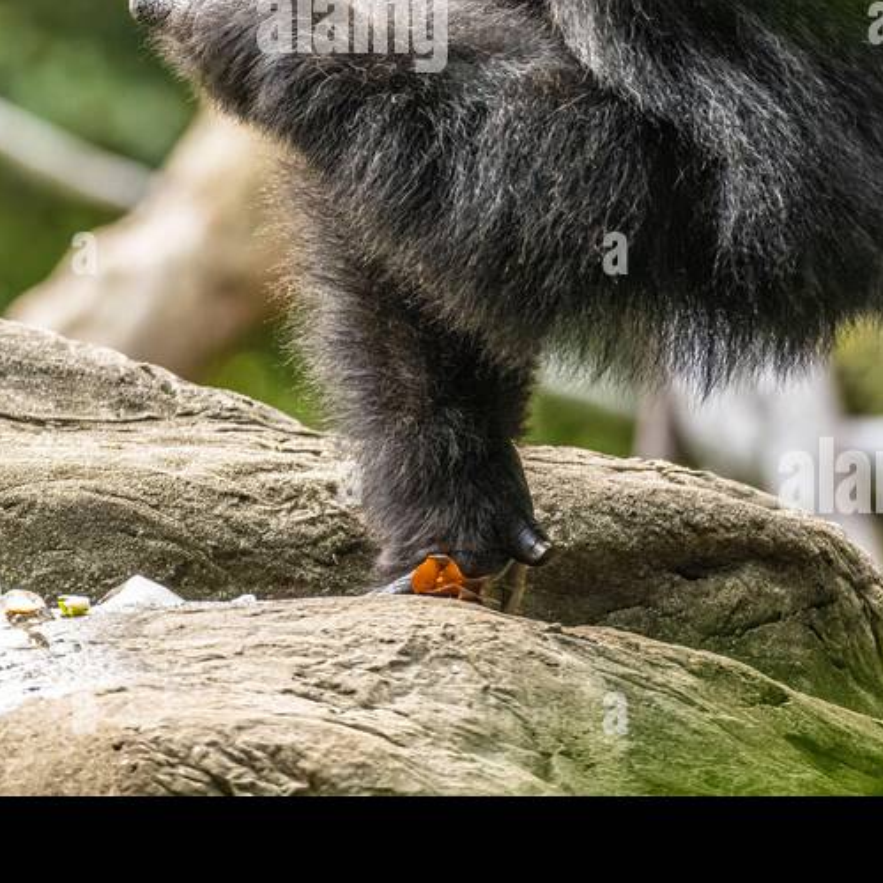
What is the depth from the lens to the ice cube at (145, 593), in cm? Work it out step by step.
Edges: (94, 606), (185, 600)
Actual size across the view ≈ 15.8 cm
Apparent size = sqrt((185 - 94)^2 + (606 - 600)^2) = 91 px
Focal length ≈ 2530 px
Depth = focal length * actual size / apparent size = 2530 * 15.8 / 91 = 439.3 cm
